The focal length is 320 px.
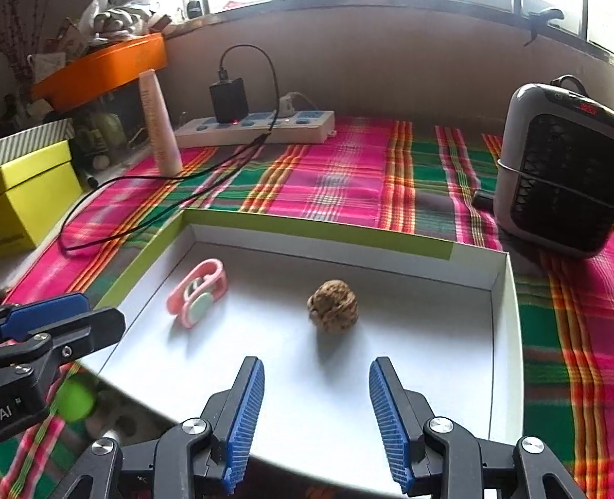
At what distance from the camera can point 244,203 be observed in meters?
0.302

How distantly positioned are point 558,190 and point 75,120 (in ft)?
2.256

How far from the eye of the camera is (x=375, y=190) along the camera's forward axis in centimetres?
29.6

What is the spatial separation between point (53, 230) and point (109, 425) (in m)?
0.361

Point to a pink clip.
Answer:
(196, 300)

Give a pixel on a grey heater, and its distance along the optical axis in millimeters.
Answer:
[566,170], 169 millimeters

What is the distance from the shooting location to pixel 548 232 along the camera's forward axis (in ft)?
0.661

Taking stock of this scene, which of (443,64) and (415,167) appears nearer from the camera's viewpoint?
(415,167)

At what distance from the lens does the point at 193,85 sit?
54.8 cm

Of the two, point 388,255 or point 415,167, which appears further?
point 415,167

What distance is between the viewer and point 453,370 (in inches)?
6.00

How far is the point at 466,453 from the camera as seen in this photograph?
5.8 cm

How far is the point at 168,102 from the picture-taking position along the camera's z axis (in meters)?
0.576

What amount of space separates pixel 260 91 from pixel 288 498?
23.38 inches

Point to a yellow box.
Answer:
[7, 203]

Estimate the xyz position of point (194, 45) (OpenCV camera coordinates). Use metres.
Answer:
(-0.218, -0.405, 0.498)

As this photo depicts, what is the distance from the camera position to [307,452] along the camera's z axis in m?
0.129

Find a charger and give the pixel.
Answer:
[228,101]

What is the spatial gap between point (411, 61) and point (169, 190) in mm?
419

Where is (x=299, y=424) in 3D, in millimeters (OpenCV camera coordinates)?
(-4, 87, 141)

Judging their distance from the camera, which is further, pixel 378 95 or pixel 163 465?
pixel 378 95

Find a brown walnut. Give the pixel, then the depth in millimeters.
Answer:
(333, 305), 166 millimeters

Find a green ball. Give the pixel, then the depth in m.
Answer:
(77, 402), 0.126 m
